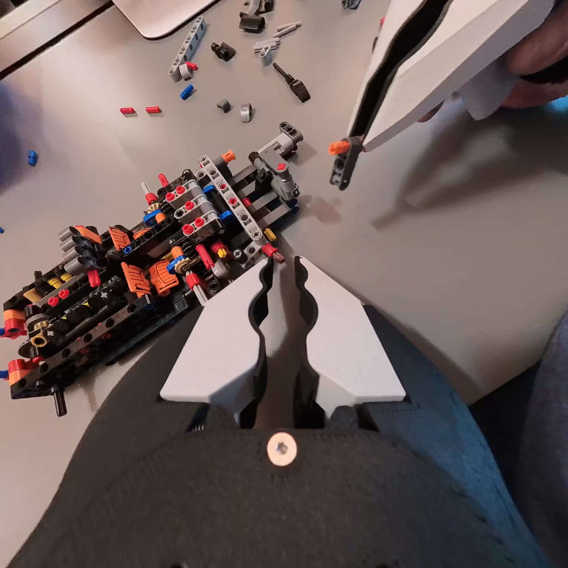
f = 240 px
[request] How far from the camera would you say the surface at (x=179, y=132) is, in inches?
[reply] 8.8 in
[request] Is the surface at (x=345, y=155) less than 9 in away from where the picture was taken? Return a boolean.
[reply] true
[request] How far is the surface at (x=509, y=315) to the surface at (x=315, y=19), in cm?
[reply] 31.0 cm
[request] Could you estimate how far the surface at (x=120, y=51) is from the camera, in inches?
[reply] 11.3 in
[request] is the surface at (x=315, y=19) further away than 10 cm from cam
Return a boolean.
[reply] true
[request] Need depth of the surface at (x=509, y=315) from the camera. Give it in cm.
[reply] 13.0 cm
